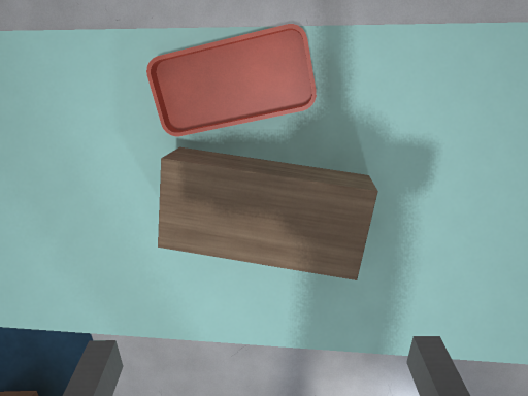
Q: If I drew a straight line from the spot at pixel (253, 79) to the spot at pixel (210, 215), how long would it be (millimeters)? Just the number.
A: 90
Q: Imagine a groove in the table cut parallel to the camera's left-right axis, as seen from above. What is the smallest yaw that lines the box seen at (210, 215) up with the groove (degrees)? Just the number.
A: 7
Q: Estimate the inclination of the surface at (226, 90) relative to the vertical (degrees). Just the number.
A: 90
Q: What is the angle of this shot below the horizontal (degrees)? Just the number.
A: 71
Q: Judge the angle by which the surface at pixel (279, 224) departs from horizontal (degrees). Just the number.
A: 0
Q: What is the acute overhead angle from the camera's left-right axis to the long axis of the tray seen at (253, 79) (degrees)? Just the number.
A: 12
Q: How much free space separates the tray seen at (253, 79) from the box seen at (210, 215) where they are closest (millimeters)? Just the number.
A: 9
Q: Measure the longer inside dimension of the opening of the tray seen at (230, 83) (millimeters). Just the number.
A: 97
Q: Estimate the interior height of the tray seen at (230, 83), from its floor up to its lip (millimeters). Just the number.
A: 10
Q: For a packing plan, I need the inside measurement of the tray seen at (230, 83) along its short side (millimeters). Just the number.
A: 46
